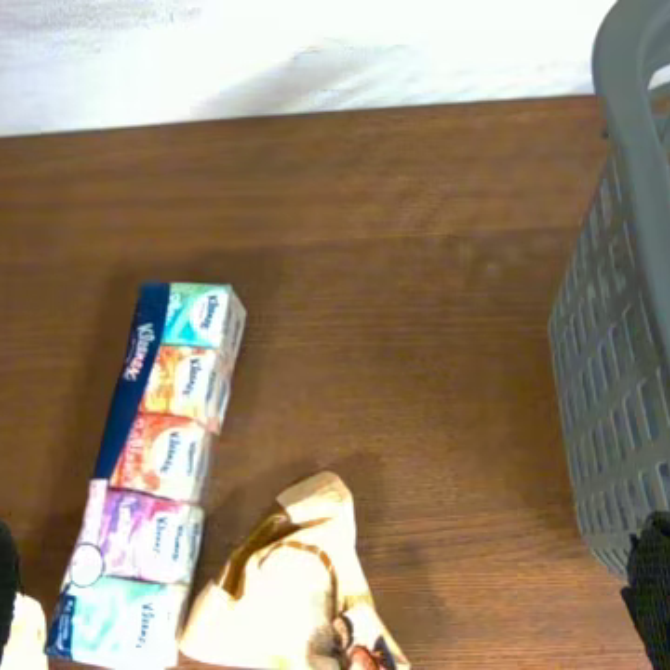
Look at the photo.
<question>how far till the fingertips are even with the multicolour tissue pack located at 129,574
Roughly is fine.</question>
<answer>I'd say 0.21 metres.</answer>
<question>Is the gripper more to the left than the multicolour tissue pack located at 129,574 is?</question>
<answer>no</answer>
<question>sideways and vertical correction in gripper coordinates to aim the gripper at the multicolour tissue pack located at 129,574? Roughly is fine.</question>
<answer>Shift 0.14 metres left and 0.24 metres down.</answer>
